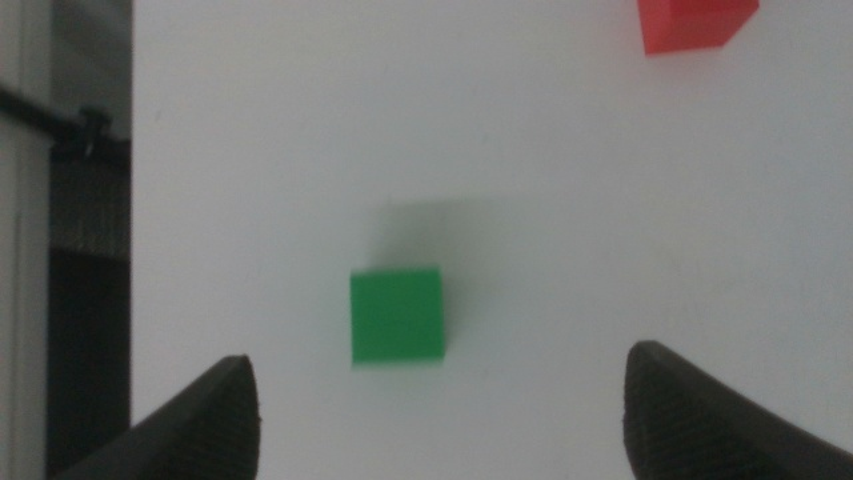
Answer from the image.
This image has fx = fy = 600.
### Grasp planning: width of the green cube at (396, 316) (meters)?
around 0.049 m

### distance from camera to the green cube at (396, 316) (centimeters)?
around 32.2 cm

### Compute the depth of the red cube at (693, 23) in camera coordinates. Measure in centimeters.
around 34.8 cm

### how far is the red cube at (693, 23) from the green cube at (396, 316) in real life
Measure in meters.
around 0.238 m

